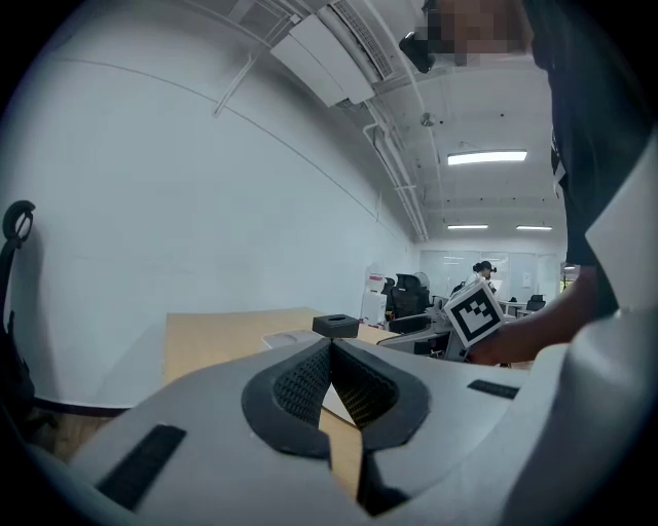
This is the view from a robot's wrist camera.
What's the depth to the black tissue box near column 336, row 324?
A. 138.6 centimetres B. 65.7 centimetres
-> B
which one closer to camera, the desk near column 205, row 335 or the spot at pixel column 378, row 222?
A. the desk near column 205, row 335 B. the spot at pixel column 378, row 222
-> A
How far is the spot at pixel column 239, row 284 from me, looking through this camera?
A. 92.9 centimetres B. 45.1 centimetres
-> A
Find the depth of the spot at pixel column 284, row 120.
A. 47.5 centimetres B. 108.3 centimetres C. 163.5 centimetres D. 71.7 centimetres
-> B
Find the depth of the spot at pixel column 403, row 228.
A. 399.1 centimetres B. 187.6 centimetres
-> A
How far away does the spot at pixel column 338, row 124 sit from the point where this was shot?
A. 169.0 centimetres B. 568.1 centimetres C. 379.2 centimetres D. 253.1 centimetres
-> A
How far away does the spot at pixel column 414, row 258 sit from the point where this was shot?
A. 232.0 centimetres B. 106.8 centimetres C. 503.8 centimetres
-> C
